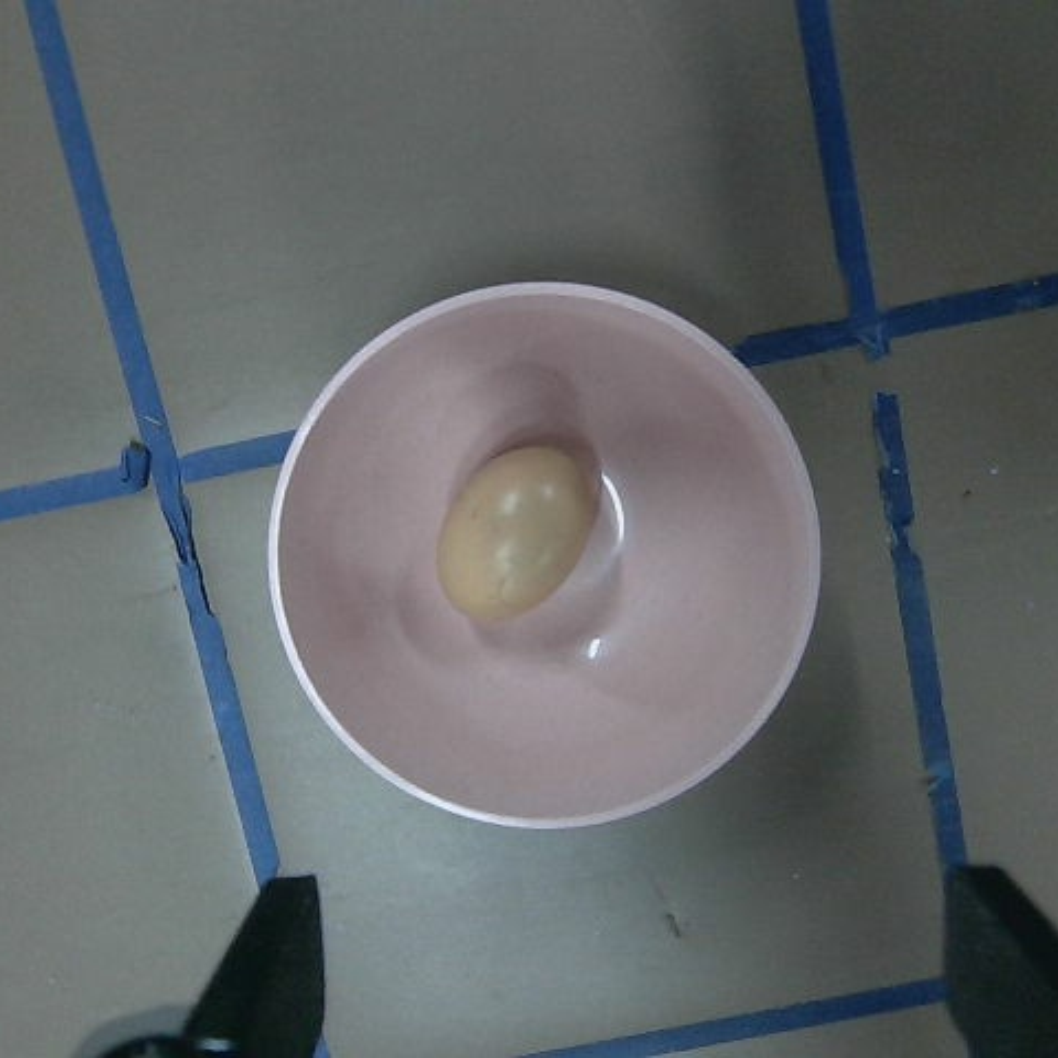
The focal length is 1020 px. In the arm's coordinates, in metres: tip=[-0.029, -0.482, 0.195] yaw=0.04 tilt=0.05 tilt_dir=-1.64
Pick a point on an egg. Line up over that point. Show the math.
Egg: pixel (512, 538)
Where the gripper would land: (586, 619)
Offset right in the image ≈ -0.023 m
Offset up in the image ≈ 0.033 m
Image right, in the arm's axes = (cos(yaw), sin(yaw)) = (cos(0.04), sin(0.04)) = (0.999, 0.040)
Image up, in the arm's axes = (-sin(yaw), cos(yaw)) = (-0.040, 0.999)
Move = offset right · image right + offset up · image up = -0.023 · (0.999, 0.040) + 0.033 · (-0.040, 0.999) = (-0.024, 0.032) m
Goal = tip + move = (-0.029, -0.482) + (-0.024, 0.032) = (-0.053, -0.450) m
Length of the move = √((-0.024)² + 0.032²) = 0.040 m
Already lined up (within 0.02 m)? 0.040 ≥ 0.02, so no
